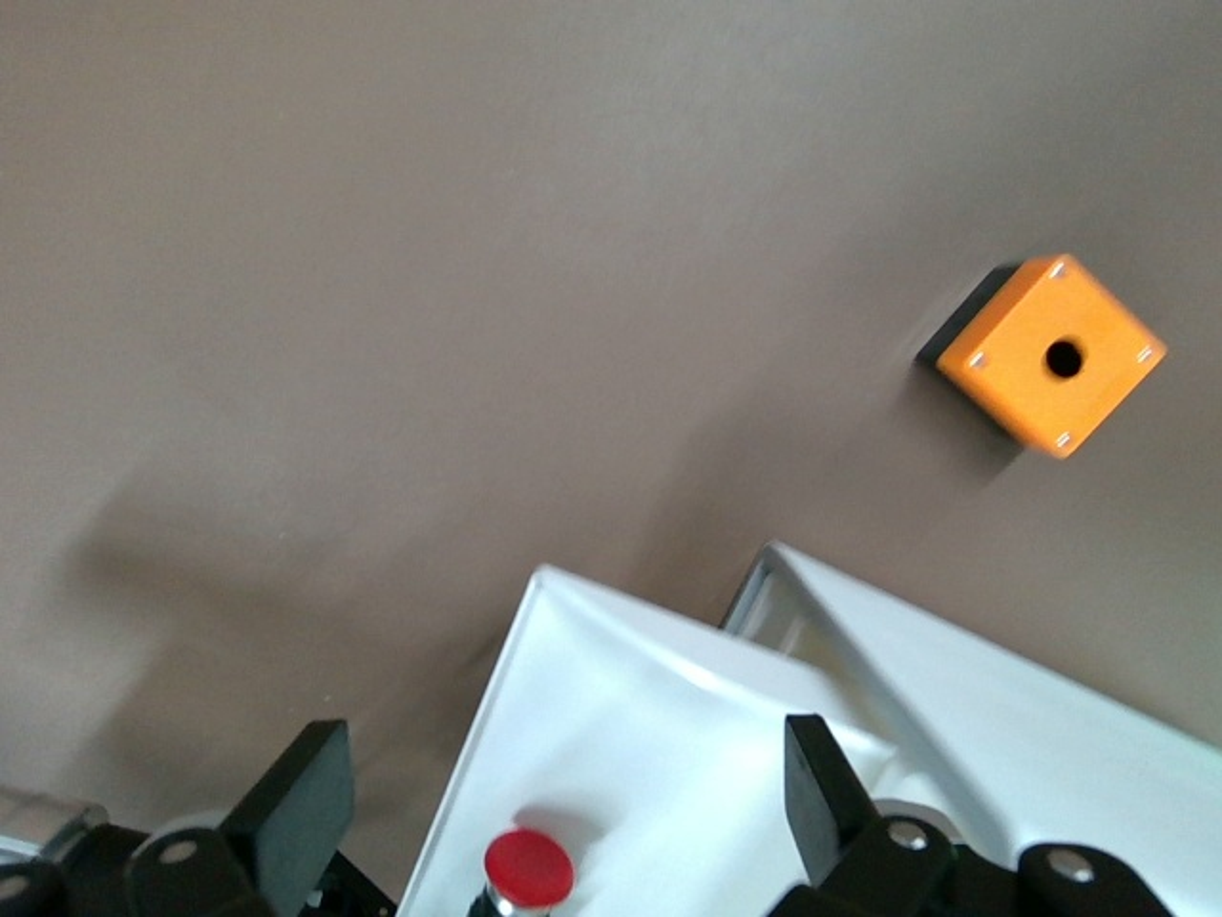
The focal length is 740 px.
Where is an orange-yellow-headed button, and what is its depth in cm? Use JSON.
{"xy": [1045, 352], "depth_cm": 37.5}
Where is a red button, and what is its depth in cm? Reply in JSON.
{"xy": [527, 868], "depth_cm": 32.7}
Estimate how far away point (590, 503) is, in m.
0.451
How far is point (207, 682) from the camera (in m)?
0.471
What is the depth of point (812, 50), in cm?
40.2
